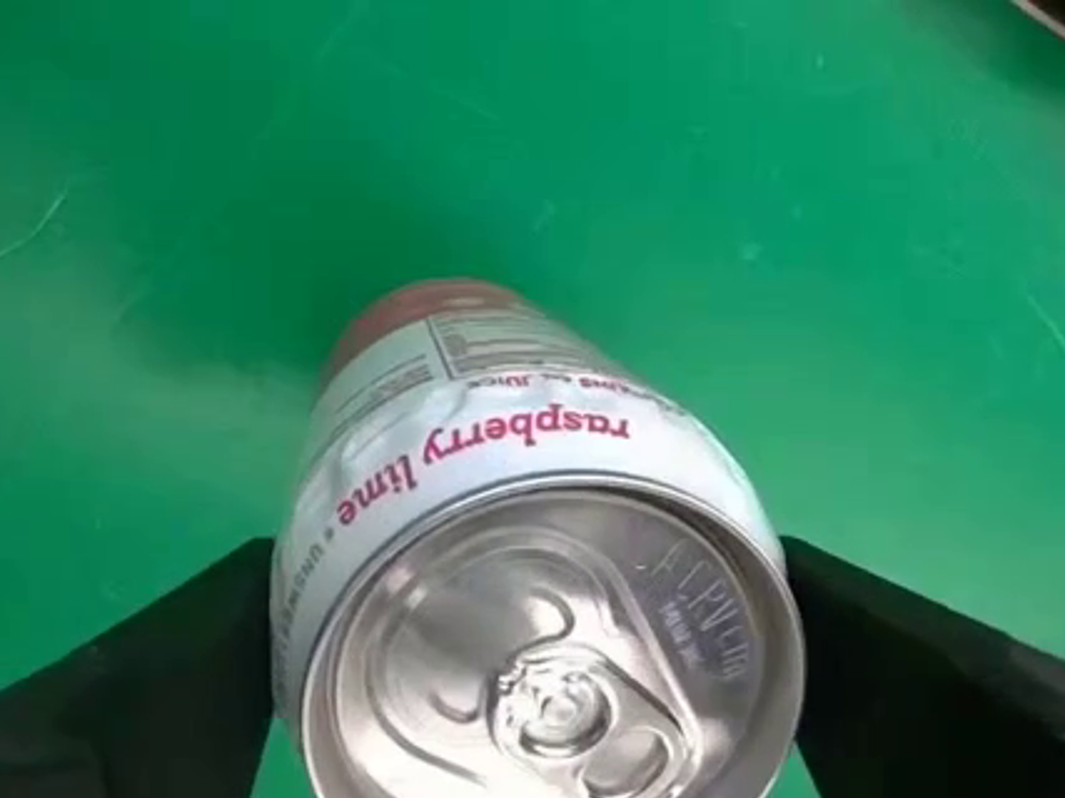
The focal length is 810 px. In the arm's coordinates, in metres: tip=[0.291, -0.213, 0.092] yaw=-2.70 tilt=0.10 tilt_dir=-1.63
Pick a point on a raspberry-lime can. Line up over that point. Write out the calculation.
Raspberry-lime can: pixel (530, 622)
Where the gripper would land: (540, 578)
Gap right in the image ≈ -0.004 m
Gap up in the image ≈ 0.006 m (measured in the arm's xy plane; from this camera angle, the point appears below the landing spot)
Image right, in the arm's axes = (cos(yaw), sin(yaw)) = (cos(-2.70), sin(-2.70)) = (-0.904, -0.427)
Image up, in the arm's axes = (-sin(yaw), cos(yaw)) = (0.427, -0.904)
Move = gap right × image right + gap up × image up = -0.004 × (-0.904, -0.427) + 0.006 × (0.427, -0.904) = (0.006, -0.004) m
New position = tip + move = (0.291, -0.213) + (0.006, -0.004) = (0.297, -0.217) m
Distance to move = √(0.006² + (-0.004)²) = 0.007 m
Lined up already (within 0.02 m)? 0.007 < 0.02, so yes
